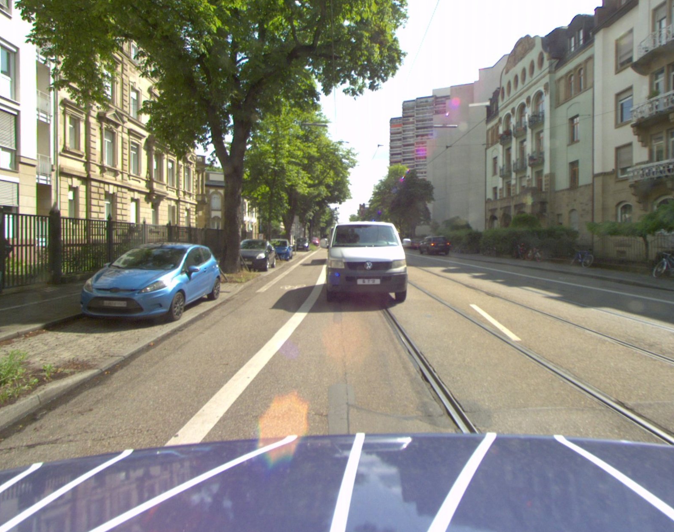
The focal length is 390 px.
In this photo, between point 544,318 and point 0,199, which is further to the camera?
point 0,199

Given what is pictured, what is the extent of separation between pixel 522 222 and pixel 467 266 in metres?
9.17

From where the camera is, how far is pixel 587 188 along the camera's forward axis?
2644cm

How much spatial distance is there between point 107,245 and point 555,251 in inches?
1019

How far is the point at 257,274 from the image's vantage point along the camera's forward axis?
617 inches

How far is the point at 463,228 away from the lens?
42.4 m

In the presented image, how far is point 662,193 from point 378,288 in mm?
20749

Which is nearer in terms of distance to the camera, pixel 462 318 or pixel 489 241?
pixel 462 318

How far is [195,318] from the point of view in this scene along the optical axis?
880cm

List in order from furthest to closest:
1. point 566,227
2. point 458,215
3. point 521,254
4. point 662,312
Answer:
point 458,215
point 566,227
point 521,254
point 662,312

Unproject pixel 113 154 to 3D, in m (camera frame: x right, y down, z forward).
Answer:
(-13.76, -6.98, 24.61)

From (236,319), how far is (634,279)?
14306 mm

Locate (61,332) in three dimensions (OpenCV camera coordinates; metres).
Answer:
(-4.84, 1.15, 7.29)

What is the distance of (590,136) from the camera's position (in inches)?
1020

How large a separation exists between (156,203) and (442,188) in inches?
2173

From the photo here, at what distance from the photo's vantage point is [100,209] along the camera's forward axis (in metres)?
23.3

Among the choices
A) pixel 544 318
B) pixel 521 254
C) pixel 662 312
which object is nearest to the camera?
pixel 544 318

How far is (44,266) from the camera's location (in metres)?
11.9

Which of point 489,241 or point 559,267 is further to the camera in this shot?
point 489,241

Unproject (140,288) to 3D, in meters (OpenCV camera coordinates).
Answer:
(-3.52, 0.39, 7.32)

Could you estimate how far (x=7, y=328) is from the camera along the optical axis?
7089mm

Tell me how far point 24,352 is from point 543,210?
1312 inches

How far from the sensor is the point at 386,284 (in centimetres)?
863
